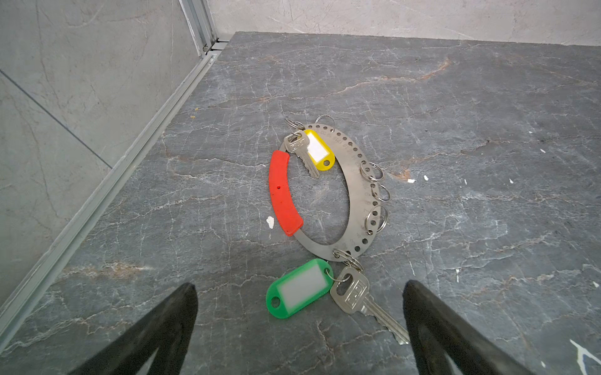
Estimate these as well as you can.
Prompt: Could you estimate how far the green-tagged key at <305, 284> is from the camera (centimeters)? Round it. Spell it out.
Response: Fourteen centimetres.

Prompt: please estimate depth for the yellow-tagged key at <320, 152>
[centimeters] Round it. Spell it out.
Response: Twenty centimetres.

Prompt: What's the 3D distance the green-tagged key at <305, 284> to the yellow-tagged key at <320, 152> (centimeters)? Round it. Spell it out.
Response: Eleven centimetres.

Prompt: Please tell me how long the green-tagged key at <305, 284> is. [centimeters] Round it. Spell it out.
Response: Five centimetres.

